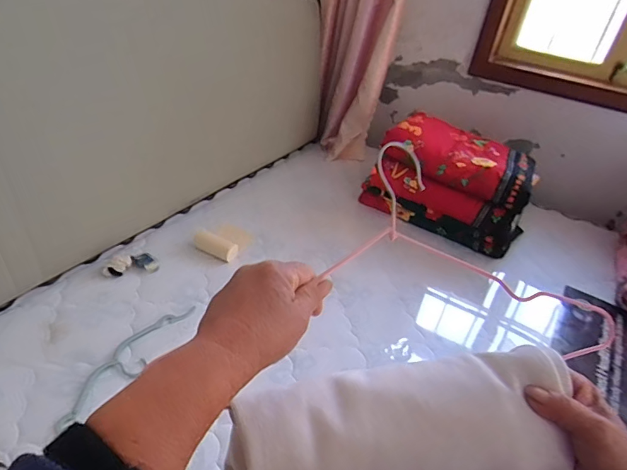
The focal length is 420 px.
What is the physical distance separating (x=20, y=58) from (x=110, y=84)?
21.7 centimetres

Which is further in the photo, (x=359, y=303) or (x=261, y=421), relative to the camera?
(x=359, y=303)

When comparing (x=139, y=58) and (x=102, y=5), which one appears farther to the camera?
(x=139, y=58)

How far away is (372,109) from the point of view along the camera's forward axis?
1.714 metres

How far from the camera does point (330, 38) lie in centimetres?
168.8

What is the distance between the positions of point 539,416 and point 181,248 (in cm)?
107.5

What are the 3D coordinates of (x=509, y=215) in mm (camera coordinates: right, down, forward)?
(625, -63, 1347)

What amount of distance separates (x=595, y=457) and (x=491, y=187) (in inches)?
44.13

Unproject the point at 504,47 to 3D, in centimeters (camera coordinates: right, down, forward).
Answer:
(69.1, -67.9, 153.4)

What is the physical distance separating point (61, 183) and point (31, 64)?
0.266m

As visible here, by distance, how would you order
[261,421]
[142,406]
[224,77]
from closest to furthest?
[142,406]
[261,421]
[224,77]

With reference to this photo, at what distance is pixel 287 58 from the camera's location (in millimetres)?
1534

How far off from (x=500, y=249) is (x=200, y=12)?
1186 millimetres

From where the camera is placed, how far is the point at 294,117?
5.522 ft

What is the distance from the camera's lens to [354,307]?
1.157 metres

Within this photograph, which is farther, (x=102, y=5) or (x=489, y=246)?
(x=489, y=246)

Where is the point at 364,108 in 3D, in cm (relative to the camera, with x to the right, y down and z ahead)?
(20.3, -50.8, 169.4)

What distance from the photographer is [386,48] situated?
151.5cm

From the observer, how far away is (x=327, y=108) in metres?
1.800

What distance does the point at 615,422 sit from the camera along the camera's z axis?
31.5 centimetres

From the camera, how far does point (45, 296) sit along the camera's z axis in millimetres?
1036

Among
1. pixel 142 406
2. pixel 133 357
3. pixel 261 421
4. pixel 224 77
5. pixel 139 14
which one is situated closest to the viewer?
pixel 142 406

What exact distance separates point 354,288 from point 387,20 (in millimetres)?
957
